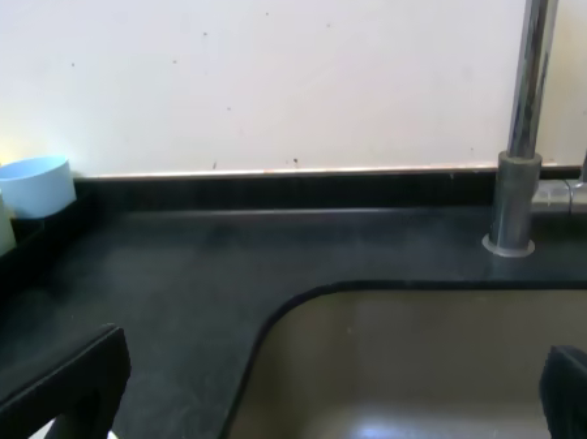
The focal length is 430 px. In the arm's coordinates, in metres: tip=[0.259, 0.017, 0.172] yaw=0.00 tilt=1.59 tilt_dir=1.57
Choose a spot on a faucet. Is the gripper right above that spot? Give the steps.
Faucet: at (526, 196)
Going straight down, the gripper lands: below the image
Error right in the image ~ 0.161 m
Error up in the image ~ 0.286 m
Image right, in the arm's axes = (cos(yaw), sin(yaw)) = (cos(0.00), sin(0.00)) = (1.000, 0.000)
Image up, in the arm's axes = (-sin(yaw), cos(yaw)) = (0.000, 1.000)
Move = error right * image right + error up * image up = 0.161 * (1.000, 0.000) + 0.286 * (0.000, 1.000) = (0.161, 0.286) m
Target = tip + move = (0.259, 0.017) + (0.161, 0.286) = (0.420, 0.303) m
Distance to move = sqrt(0.161**2 + 0.286**2) = 0.328 m
Lined up (within 0.02 m)? 0.328 >= 0.02, so no
